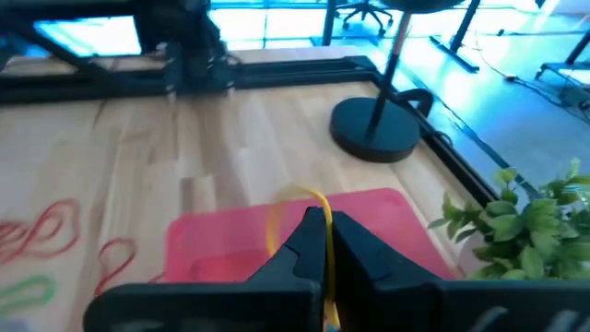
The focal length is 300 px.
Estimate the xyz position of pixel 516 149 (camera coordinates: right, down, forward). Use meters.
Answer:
(1.476, -0.119, 2.024)

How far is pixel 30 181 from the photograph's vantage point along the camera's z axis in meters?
0.39

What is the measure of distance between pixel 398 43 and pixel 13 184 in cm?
54.8

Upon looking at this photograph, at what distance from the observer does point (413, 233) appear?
0.35 meters

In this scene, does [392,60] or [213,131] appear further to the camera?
[213,131]

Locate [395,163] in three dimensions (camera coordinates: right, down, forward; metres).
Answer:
(0.155, -0.006, 0.487)

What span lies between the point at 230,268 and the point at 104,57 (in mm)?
572

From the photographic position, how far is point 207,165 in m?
0.44

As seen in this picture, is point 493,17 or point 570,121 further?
point 493,17

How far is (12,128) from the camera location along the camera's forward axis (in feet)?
1.52

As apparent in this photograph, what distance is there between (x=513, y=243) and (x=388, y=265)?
0.26m

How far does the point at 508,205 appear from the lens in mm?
261

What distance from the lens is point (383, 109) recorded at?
0.50 meters

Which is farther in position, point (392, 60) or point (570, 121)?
point (570, 121)

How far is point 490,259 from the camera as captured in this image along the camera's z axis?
0.27 metres

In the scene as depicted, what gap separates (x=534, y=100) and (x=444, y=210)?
295.2 cm

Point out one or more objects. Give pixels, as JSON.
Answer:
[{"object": "yellow rubber band", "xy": [297, 219]}]

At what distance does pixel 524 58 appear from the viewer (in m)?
3.11
